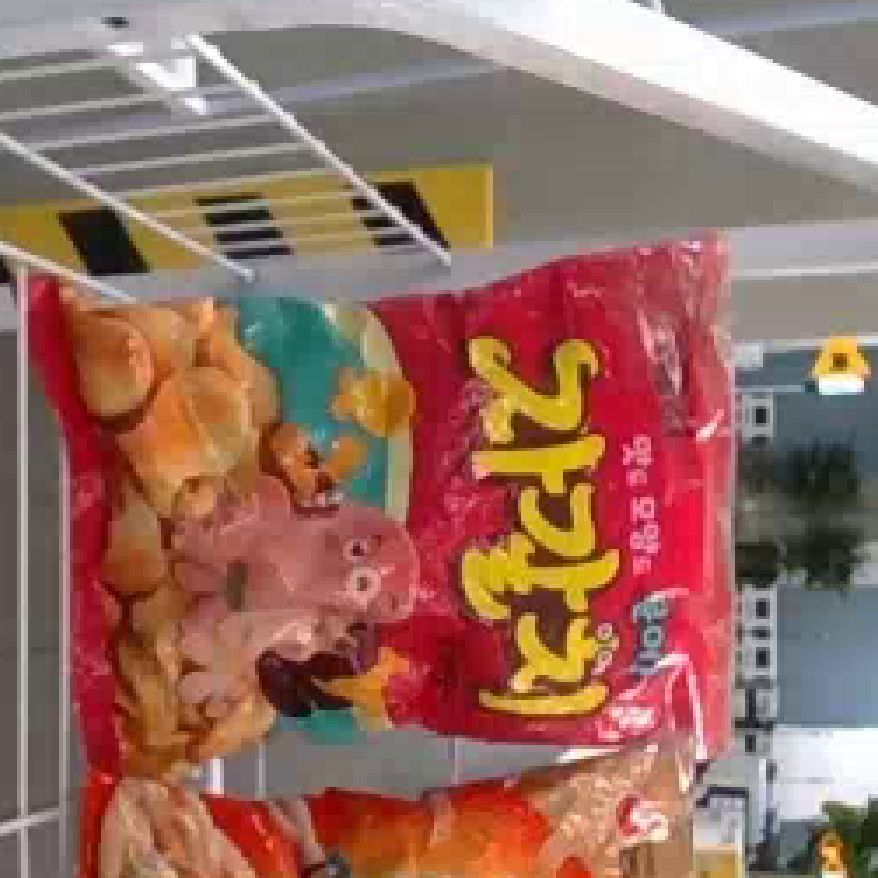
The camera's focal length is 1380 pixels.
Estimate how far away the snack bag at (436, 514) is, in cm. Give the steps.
True size ~ 21.4 cm
Edge pixels: (72, 540), (728, 494)
Size in the image = sqrt((728 - 72)**2 + (540 - 494)**2) = 658 px
Distance = focal length * true size / size in the image = 1380 * 21.4 / 658 = 44.9 cm
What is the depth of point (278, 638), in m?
0.431
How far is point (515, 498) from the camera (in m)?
0.423
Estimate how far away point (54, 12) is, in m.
0.255
